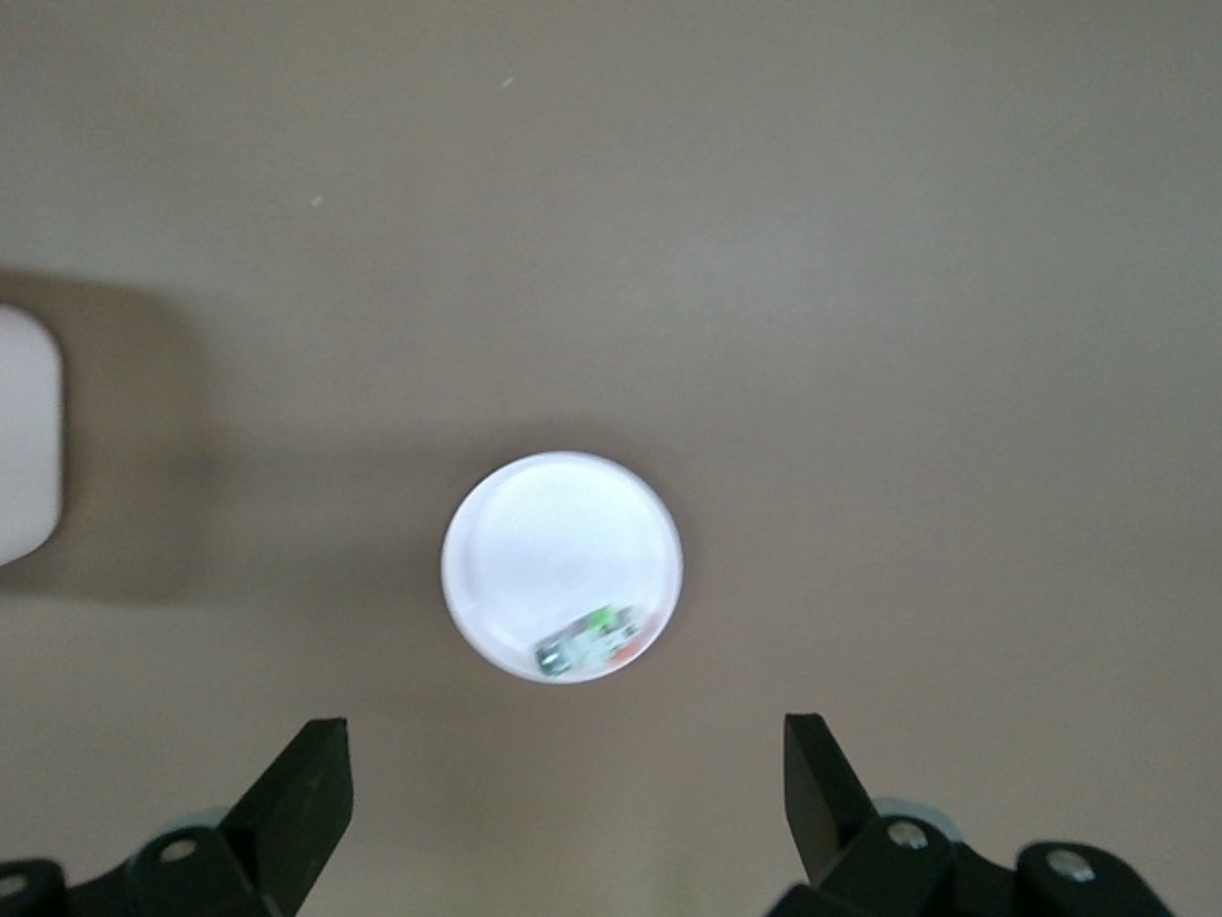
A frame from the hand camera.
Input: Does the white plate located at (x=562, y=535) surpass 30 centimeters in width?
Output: no
